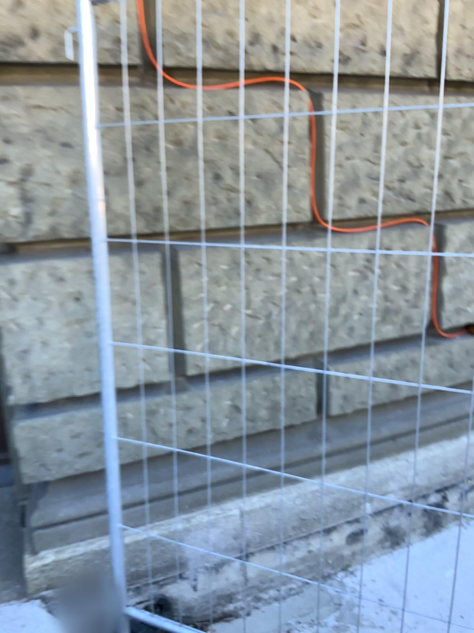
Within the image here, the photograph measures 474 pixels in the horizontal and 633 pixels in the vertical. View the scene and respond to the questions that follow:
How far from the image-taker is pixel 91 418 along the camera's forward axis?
179 cm

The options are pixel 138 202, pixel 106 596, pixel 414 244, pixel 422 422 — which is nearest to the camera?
pixel 138 202

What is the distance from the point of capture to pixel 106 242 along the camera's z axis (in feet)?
5.42

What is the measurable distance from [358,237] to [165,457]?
1114mm

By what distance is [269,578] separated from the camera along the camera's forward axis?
208 centimetres

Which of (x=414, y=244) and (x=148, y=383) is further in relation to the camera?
(x=414, y=244)

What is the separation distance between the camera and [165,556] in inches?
76.8

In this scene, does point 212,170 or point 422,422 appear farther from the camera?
point 422,422

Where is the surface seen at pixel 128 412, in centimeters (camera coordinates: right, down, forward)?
(-38, 34, 184)

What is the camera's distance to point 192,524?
1.95m

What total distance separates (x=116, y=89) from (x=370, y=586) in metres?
2.06

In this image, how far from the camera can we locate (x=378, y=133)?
6.54 feet

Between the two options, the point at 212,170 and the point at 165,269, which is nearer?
the point at 165,269

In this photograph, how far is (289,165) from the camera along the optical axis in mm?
1877

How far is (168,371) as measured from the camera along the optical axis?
1830 mm

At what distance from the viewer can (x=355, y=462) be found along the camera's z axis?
2.27 m

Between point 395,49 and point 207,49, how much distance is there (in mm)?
769

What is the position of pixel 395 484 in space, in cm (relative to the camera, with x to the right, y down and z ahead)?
(69, 74, 232)

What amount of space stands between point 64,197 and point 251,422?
41.3 inches

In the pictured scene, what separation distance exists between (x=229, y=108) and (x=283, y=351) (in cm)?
88

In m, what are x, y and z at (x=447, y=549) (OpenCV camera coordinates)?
(0.92, 1.03, 2.33)

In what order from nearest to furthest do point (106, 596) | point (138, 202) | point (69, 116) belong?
point (69, 116) → point (138, 202) → point (106, 596)

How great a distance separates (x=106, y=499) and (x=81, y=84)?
1283 millimetres
